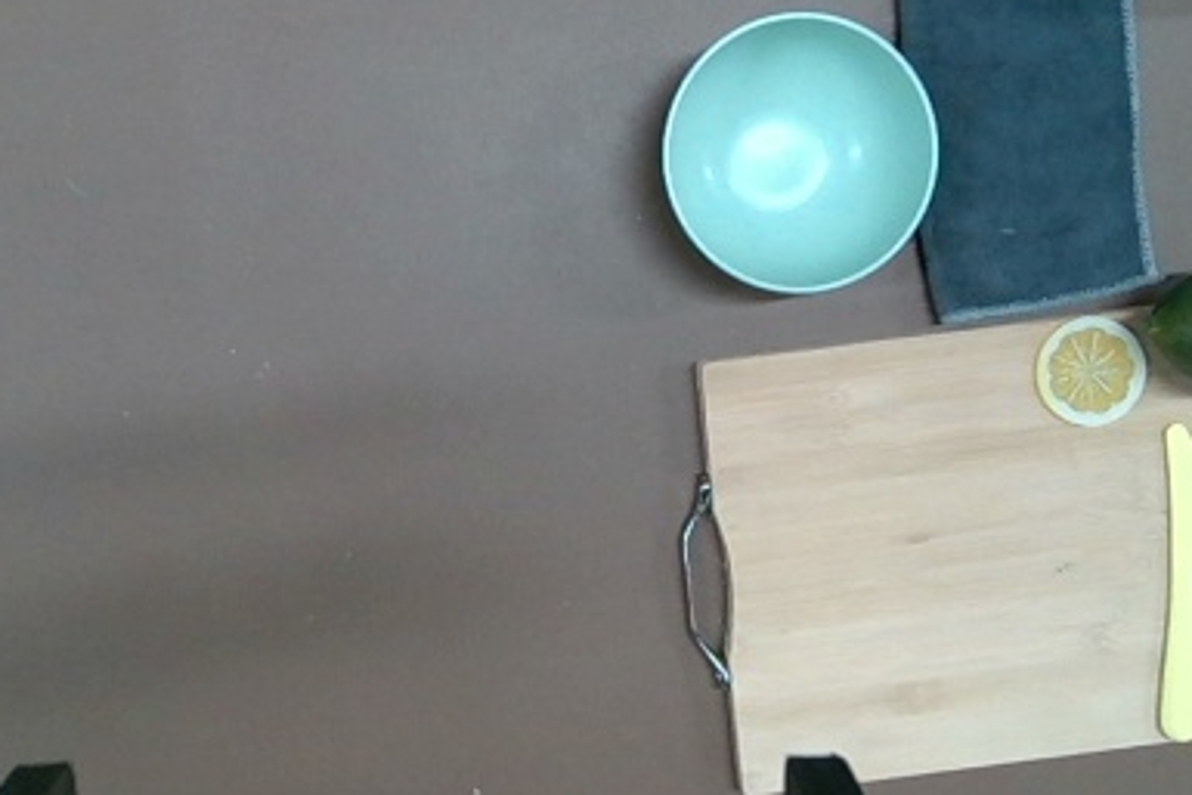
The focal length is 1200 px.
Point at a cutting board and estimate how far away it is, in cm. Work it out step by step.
Pixel: (945, 552)
Edges: (998, 325), (1045, 756)
Size in the image = √((1045 − 998)² + (756 − 325)²) = 434 px
Actual size ≈ 23.5 cm
Depth = focal length × actual size ÷ size in the image = 1200 × 23.5 ÷ 434 = 65.0 cm
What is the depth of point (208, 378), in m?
0.619
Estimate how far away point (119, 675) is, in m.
0.630
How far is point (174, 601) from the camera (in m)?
0.628
